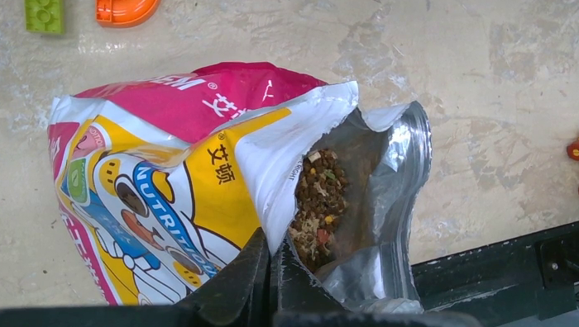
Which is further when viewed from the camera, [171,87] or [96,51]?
[96,51]

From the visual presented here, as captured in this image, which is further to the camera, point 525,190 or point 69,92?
point 525,190

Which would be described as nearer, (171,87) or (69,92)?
(171,87)

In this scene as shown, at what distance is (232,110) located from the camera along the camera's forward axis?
21.4cm

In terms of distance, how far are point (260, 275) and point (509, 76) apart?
525 mm

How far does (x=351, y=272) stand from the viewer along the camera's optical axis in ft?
0.749

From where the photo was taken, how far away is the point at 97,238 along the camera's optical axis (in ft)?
0.824

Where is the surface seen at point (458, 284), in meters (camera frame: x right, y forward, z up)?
(0.229, 0.470, -0.164)

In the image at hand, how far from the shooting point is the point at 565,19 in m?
0.505

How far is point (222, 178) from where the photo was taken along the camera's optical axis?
0.157m

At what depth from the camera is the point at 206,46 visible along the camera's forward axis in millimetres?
413

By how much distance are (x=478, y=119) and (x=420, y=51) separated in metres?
0.122

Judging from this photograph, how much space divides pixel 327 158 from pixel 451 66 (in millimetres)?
328

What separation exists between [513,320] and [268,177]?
52.2 cm

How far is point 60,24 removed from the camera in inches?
14.38

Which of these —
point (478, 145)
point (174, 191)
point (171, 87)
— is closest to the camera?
point (174, 191)

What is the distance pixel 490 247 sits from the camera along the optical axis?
0.482 m

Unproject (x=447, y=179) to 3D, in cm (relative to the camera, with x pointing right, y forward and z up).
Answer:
(21.2, 47.1, -2.2)

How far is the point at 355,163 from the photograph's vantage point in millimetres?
238

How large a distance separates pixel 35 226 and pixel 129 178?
280 millimetres

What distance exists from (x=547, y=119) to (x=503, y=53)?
0.117 metres

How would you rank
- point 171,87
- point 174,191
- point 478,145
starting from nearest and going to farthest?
point 174,191 < point 171,87 < point 478,145

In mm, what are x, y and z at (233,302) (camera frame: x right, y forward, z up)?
(-12, 74, -30)
